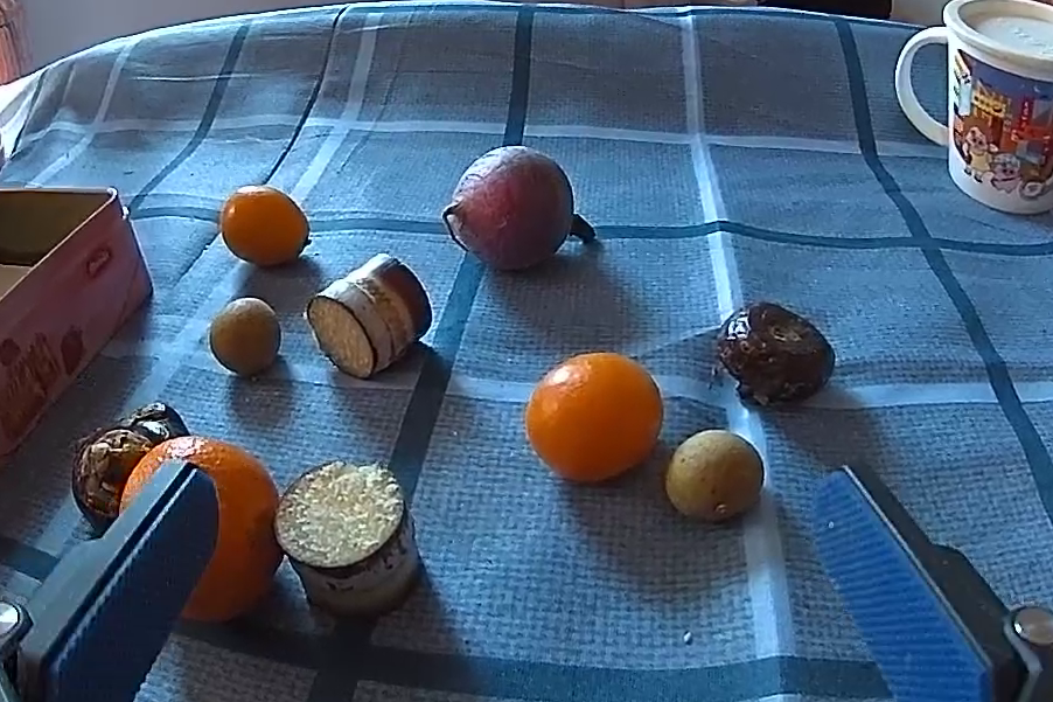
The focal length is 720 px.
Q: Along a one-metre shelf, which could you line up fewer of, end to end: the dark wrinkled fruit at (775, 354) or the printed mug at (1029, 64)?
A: the printed mug
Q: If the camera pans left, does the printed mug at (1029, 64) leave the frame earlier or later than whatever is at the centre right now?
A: earlier
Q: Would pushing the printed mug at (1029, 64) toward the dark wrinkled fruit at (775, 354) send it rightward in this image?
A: no
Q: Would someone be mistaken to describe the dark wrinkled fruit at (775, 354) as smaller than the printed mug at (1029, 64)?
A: no
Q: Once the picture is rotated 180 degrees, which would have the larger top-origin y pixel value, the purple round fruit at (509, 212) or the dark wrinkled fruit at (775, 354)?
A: the purple round fruit
